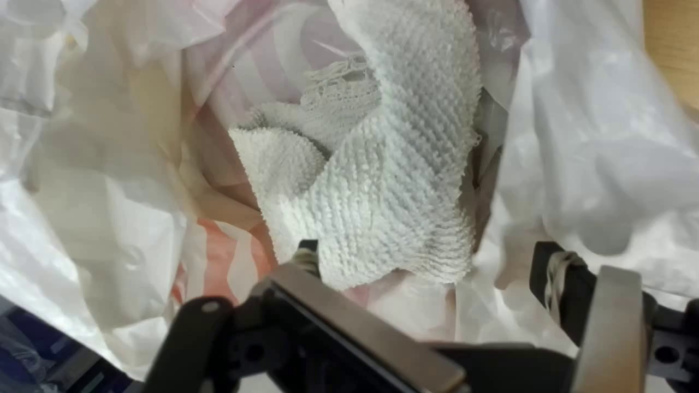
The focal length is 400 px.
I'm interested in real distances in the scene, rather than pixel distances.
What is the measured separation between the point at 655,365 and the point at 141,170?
0.224m

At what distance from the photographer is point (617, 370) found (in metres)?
0.076

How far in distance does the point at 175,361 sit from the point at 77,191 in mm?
147

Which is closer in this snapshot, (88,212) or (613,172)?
(613,172)

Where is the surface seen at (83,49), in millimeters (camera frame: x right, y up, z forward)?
(-126, 70, 188)

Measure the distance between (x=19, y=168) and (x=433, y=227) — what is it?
0.177m

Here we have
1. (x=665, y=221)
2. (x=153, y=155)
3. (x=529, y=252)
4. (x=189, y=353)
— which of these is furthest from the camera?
(x=153, y=155)

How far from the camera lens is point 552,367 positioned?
3.46 inches

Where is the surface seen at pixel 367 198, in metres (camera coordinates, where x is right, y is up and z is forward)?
(0.007, 0.000, 0.175)

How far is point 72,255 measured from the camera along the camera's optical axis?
18.6 centimetres

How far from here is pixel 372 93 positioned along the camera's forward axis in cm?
23.4

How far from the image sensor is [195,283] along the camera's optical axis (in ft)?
0.786

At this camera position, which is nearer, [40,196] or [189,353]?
[189,353]

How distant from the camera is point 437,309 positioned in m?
0.231

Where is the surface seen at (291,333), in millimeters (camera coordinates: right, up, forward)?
(-15, -35, 102)

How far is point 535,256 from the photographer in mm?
159

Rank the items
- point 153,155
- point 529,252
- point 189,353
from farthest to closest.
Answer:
point 153,155 > point 529,252 > point 189,353

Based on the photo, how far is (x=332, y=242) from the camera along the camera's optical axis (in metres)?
0.190

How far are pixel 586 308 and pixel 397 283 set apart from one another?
0.122 meters

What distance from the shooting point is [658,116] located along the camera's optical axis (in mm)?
116

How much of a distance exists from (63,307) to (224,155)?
170 mm

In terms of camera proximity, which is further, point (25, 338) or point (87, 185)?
point (25, 338)

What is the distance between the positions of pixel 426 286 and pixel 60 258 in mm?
182
